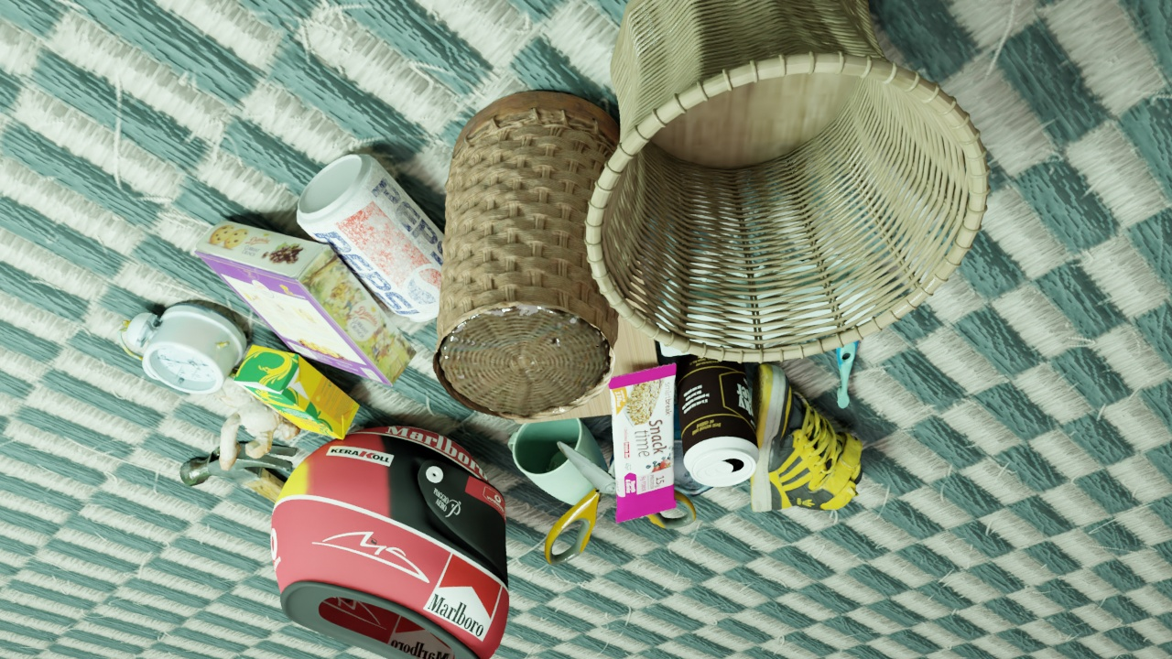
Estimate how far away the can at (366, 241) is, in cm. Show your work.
Edges: (302, 190), (437, 315)
Real size ≈ 15.1 cm
Size in the image = sqrt((437 - 302)^2 + (315 - 190)^2) = 184 px
Focal length ≈ 840 px
Distance from the camera = focal length * real size / size in the image = 840 * 15.1 / 184 = 68.9 cm
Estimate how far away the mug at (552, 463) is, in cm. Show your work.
Edges: (523, 424), (590, 491)
Real size ≈ 10.6 cm
Size in the image = sqrt((590 - 523)^2 + (491 - 424)^2) = 95 px
Distance from the camera = focal length * real size / size in the image = 840 * 10.6 / 95 = 93.7 cm
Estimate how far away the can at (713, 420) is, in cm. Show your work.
Edges: (709, 358), (723, 486)
Real size ≈ 12.6 cm
Size in the image = sqrt((723 - 709)^2 + (486 - 358)^2) = 129 px
Distance from the camera = focal length * real size / size in the image = 840 * 12.6 / 129 = 82.0 cm
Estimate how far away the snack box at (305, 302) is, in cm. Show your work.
Edges: (225, 221), (389, 384)
Real size ≈ 19.9 cm
Size in the image = sqrt((389 - 225)^2 + (384 - 221)^2) = 231 px
Distance from the camera = focal length * real size / size in the image = 840 * 19.9 / 231 = 72.4 cm
